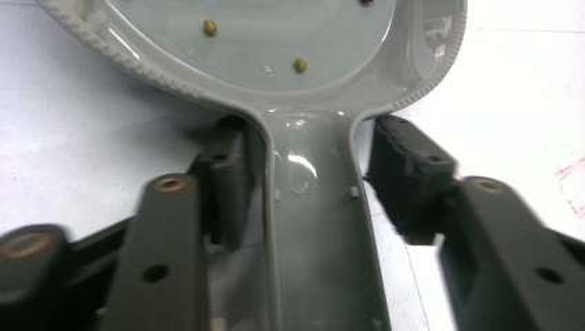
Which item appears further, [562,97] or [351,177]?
[562,97]

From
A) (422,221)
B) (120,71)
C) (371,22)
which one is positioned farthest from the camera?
(371,22)

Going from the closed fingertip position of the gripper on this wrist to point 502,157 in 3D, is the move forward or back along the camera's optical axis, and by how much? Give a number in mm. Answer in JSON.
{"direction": "forward", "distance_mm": 47}

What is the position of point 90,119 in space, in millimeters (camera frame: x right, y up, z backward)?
(-66, 15, -97)

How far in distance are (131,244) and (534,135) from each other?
0.668ft

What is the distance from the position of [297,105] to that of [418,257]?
0.262 feet

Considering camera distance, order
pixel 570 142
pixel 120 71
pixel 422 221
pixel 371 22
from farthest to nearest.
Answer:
pixel 570 142
pixel 371 22
pixel 120 71
pixel 422 221

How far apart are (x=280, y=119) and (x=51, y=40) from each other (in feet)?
0.27

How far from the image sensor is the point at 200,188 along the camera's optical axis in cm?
7.6

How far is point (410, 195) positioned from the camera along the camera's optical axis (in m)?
0.08

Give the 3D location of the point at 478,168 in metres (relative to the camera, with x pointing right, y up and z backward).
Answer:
(0.092, -0.002, -0.147)

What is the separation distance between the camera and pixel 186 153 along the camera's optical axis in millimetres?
101

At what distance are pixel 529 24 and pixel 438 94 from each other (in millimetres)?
108

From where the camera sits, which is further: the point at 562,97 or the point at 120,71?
the point at 562,97

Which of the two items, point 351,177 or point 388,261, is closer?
point 351,177

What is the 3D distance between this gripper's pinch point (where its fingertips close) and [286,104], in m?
0.02

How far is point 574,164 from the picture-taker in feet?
0.57

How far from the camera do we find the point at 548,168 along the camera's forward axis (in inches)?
6.47

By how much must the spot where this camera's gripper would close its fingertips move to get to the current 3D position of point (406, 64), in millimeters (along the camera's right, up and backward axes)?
(41, 36, -12)

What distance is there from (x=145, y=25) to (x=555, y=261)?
5.06 inches

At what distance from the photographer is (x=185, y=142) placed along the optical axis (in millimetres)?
102

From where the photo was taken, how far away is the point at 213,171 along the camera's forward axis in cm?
7.4

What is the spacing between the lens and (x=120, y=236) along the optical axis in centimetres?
6.5

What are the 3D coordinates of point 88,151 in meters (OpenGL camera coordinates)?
(-0.064, 0.005, -0.094)

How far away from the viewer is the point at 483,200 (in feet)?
0.23

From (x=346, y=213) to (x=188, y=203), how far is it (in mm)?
44

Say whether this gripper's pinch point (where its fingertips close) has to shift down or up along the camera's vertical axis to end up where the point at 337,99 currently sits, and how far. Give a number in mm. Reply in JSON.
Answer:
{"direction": "up", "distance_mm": 20}
